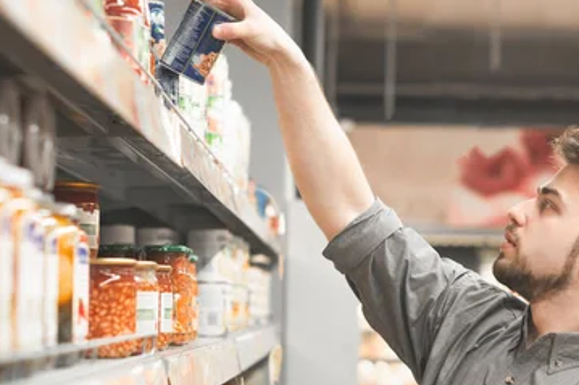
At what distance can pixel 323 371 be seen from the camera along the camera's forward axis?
4854 millimetres

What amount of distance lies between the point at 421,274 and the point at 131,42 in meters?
1.07

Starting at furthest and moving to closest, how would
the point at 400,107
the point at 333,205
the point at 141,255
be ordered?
the point at 400,107
the point at 333,205
the point at 141,255

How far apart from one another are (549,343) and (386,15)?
7444mm

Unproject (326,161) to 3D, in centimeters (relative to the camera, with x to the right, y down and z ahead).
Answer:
(8, -7, 233)

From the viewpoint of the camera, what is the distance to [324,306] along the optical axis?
4.85 meters

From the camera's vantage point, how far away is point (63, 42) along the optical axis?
1.03 m

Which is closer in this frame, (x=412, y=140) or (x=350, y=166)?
(x=350, y=166)

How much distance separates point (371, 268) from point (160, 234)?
1.61 feet

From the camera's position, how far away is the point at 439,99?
11.5m

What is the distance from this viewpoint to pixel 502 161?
26.0 feet

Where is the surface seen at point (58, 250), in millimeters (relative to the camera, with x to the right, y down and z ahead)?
(-253, 64, 1164)

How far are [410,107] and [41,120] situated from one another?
1048 centimetres

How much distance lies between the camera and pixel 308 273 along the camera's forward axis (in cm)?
488

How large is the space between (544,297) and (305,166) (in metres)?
0.58

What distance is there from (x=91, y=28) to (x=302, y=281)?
3.76 meters

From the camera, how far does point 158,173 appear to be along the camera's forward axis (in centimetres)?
203

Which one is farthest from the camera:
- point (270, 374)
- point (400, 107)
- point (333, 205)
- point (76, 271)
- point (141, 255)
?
point (400, 107)

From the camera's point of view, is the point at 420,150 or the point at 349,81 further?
the point at 349,81

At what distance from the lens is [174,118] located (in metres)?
1.72

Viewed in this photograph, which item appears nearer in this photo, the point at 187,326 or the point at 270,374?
the point at 187,326

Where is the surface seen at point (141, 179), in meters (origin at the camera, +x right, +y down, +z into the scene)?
(-0.31, -0.03, 2.25)

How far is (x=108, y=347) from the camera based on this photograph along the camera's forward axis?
4.80ft
